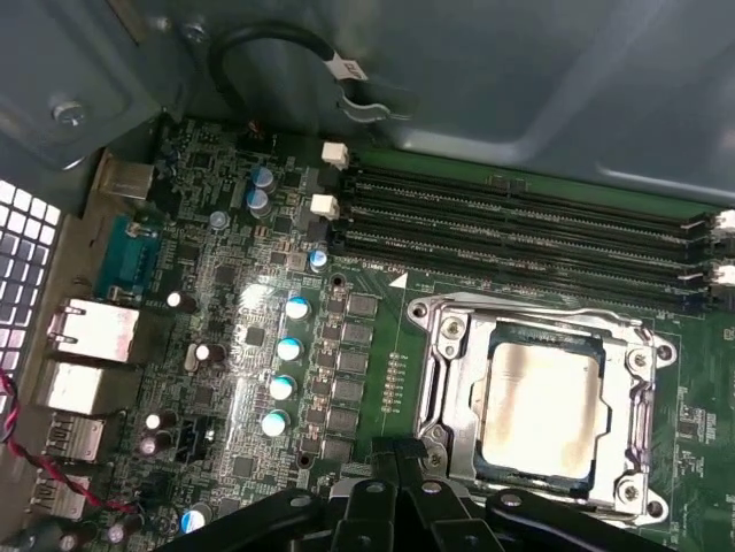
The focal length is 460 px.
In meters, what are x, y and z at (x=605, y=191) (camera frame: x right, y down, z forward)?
(0.097, -0.037, 0.183)

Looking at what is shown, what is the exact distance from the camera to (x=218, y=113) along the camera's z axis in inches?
7.09

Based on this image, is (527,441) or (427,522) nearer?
(427,522)

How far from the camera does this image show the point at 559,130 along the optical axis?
0.16 m

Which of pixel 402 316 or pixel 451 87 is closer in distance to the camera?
pixel 451 87

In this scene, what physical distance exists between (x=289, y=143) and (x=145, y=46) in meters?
0.07

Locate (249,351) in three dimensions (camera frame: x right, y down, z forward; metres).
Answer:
(-0.044, 0.026, 0.171)

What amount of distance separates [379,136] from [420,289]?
0.06m

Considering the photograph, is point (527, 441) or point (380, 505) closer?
point (380, 505)

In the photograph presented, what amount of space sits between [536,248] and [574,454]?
76 mm

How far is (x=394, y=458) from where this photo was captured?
0.14 m

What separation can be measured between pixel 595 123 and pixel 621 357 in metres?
0.08

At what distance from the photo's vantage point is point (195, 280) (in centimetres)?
17.6

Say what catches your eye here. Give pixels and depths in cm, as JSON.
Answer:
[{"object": "metal-framed socket", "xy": [442, 381], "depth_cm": 16.6}, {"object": "green motherboard", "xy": [231, 346], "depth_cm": 17.1}]

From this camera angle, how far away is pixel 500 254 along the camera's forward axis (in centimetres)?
17.7

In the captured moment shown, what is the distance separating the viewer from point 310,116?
0.17 metres

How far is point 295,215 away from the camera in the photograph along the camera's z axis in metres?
0.18

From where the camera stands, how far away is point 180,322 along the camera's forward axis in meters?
0.17
